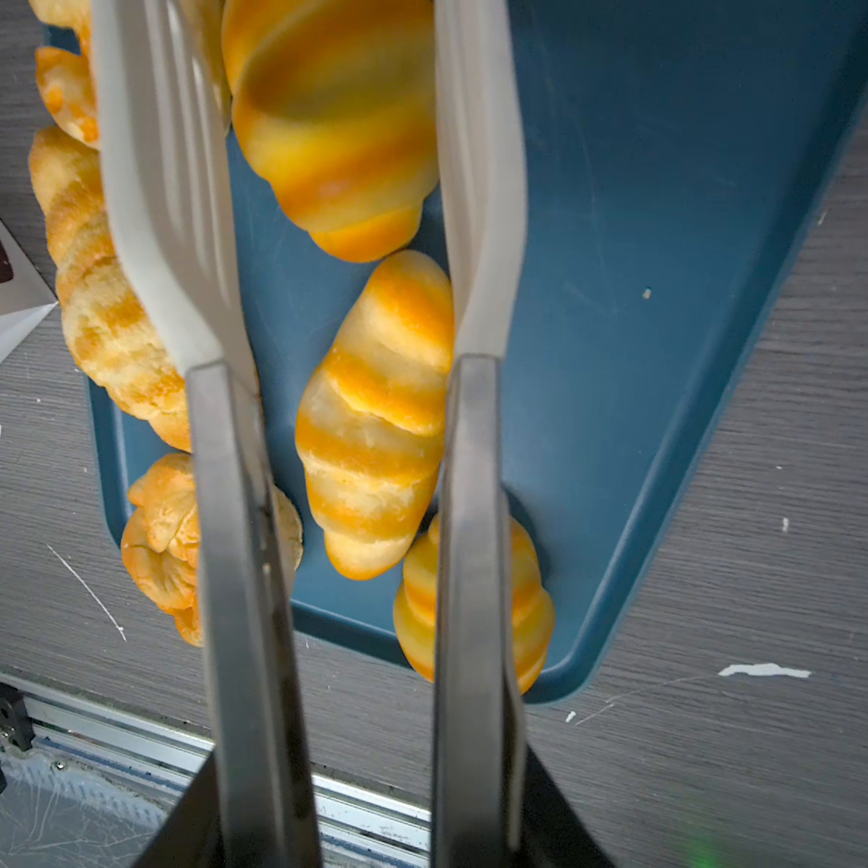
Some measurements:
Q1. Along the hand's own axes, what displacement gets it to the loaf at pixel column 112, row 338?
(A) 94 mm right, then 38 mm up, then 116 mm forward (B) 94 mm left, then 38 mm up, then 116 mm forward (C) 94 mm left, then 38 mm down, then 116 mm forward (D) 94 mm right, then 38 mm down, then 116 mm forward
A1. B

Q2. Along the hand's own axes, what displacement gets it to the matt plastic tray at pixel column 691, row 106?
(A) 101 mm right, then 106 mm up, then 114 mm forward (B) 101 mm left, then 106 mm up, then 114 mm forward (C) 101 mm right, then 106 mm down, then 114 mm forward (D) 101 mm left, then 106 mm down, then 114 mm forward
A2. A

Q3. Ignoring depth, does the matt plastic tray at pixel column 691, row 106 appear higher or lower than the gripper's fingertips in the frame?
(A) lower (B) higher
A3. B

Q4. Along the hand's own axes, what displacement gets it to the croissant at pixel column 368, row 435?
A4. 0 mm right, then 8 mm up, then 98 mm forward

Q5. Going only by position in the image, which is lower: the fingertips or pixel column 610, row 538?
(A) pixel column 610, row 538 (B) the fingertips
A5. B

